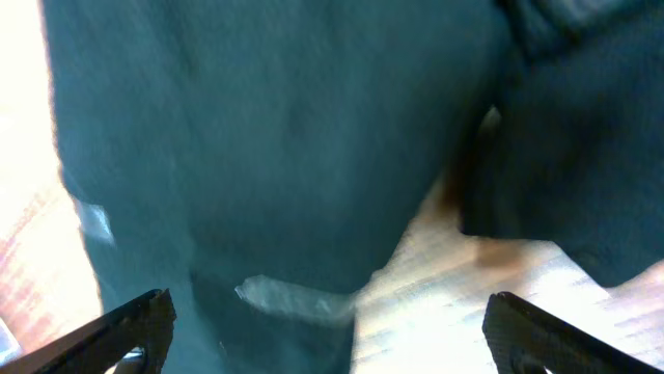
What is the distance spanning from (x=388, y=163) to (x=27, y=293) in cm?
20.8

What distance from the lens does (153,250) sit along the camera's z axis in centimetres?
15.3

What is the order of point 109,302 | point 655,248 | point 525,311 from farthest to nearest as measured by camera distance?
point 109,302
point 655,248
point 525,311

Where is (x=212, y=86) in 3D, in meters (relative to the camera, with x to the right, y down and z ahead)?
(-0.044, -0.038, 0.128)

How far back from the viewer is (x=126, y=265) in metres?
0.159

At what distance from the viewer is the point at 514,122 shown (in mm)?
104

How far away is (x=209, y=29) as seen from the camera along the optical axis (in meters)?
0.123

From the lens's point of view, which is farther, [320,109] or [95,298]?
[95,298]

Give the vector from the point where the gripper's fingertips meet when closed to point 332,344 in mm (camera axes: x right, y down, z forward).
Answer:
(2, 30, 42)

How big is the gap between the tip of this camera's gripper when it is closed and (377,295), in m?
0.037

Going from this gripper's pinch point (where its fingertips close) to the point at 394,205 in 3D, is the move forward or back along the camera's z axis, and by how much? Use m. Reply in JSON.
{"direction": "forward", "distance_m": 0.023}

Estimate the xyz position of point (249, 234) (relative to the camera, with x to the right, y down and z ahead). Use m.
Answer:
(-0.032, 0.019, 0.135)

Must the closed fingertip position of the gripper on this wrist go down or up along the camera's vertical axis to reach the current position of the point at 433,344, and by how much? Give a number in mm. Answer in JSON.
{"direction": "down", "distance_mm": 24}

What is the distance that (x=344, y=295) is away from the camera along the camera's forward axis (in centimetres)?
13.0

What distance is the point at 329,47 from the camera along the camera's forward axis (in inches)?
4.37

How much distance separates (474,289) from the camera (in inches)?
4.54

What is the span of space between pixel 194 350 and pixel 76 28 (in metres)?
0.151

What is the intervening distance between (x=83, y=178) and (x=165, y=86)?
6.3 centimetres

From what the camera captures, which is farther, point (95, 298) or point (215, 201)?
point (95, 298)

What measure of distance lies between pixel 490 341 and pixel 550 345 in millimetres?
28

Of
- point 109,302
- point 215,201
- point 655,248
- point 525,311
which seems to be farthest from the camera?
point 109,302

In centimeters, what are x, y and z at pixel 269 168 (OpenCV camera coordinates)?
(-2.2, -0.6, 12.6)

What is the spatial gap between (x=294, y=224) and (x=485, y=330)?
0.071 metres

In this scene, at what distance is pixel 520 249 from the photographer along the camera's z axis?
0.109 meters

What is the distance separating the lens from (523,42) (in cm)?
9.9

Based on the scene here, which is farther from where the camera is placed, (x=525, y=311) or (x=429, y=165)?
(x=429, y=165)

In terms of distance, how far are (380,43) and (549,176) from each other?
6.7 centimetres
